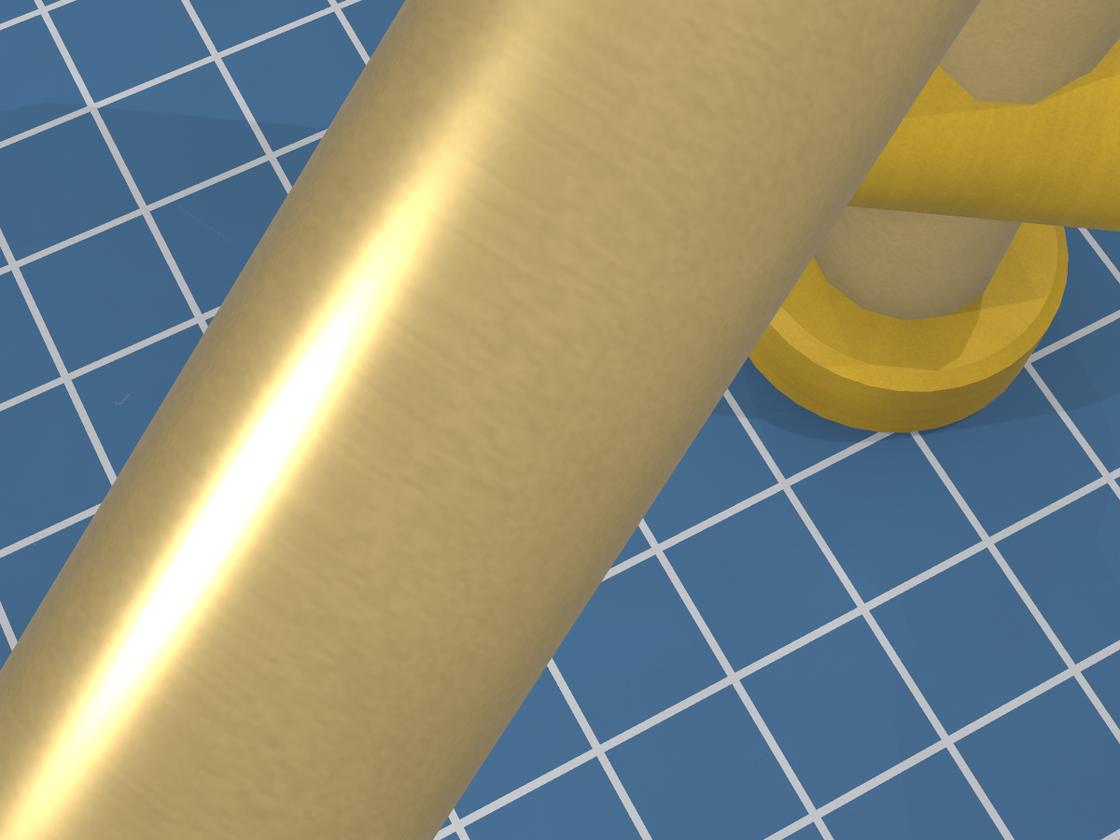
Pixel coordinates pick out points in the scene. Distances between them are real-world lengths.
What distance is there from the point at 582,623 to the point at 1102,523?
0.481ft

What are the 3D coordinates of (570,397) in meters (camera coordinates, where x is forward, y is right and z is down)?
(0.169, 0.001, -0.002)

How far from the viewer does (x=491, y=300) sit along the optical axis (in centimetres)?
16.5

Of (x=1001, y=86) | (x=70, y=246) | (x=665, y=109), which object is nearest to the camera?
(x=665, y=109)

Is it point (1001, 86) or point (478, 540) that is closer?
point (478, 540)

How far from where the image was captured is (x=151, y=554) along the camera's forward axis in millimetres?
176

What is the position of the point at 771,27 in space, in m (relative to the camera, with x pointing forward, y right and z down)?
(0.163, 0.021, -0.038)

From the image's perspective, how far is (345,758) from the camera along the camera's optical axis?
6.88 inches

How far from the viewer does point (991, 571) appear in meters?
0.456

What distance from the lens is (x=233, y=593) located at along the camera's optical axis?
171 millimetres

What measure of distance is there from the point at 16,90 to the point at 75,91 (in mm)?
18

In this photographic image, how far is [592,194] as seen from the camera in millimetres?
164

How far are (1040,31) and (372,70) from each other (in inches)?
7.76

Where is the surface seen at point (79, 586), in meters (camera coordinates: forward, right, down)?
(0.183, -0.052, 0.018)

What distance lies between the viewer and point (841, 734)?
17.19 inches

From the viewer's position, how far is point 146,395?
471 mm

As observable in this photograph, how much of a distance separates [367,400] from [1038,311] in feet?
1.045

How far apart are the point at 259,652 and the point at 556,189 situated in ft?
0.183

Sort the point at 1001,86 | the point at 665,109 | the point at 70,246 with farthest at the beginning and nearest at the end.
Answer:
1. the point at 70,246
2. the point at 1001,86
3. the point at 665,109

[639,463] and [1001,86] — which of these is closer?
[639,463]

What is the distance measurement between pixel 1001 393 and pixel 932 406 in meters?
0.031

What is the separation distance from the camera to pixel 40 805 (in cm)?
17.7
